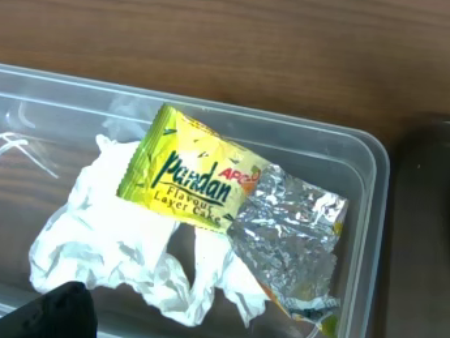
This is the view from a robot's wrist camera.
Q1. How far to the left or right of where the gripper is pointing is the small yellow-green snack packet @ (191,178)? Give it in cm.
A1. 5.5 centimetres to the left

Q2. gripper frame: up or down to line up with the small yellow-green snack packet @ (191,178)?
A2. down

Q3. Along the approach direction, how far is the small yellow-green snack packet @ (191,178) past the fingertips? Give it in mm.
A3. around 139 millimetres

